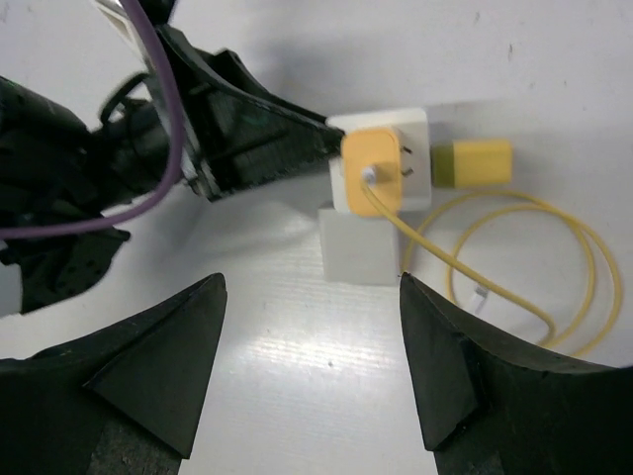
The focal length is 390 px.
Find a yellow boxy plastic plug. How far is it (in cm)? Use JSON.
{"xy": [462, 163], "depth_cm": 22.8}
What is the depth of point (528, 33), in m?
0.271
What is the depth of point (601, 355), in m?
0.246
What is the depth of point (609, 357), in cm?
24.4
